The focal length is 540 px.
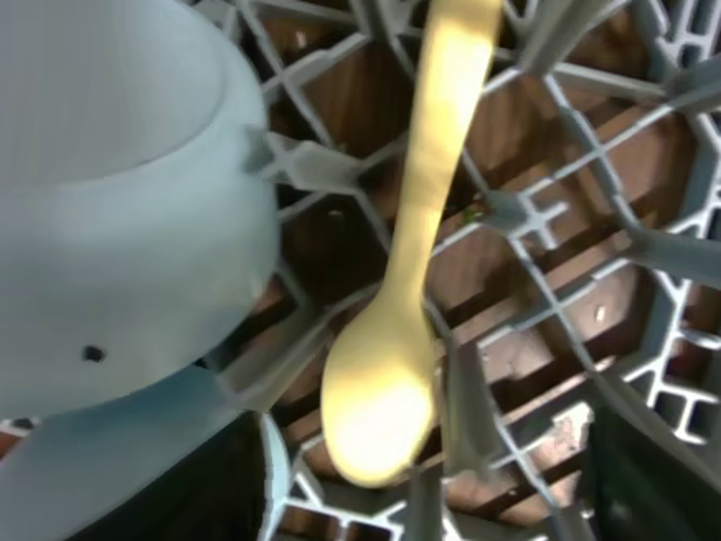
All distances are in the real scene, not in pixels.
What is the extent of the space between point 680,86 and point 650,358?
0.093 metres

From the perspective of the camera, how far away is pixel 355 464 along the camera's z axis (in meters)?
0.175

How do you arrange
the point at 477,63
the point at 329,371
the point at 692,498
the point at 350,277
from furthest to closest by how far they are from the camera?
the point at 350,277 > the point at 329,371 > the point at 477,63 > the point at 692,498

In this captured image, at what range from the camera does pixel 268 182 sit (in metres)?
0.137

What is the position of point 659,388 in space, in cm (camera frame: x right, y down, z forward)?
(10.7, 4.2, 18.2)

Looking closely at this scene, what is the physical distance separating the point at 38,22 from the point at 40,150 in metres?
0.038

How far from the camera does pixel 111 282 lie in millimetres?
108

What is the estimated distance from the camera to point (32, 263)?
100mm

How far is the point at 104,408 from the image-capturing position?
0.143 metres

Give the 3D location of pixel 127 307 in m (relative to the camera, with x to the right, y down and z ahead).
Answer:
(-0.046, 0.007, 0.113)

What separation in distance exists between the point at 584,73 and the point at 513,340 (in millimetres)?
98

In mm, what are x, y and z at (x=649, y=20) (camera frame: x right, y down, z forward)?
(94, -82, 164)

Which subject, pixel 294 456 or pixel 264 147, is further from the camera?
pixel 294 456

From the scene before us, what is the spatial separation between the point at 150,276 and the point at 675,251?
13.6 centimetres

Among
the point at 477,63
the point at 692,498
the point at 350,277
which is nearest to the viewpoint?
the point at 692,498

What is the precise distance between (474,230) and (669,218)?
0.071 m

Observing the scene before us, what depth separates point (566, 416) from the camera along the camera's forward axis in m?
0.183

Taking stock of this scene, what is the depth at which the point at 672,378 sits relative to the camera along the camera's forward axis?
0.612 feet

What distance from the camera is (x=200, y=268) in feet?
0.398

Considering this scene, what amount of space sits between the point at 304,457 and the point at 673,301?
0.485 feet

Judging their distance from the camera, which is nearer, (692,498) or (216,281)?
(692,498)

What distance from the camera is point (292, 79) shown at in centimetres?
18.2

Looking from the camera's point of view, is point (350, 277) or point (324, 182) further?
point (350, 277)
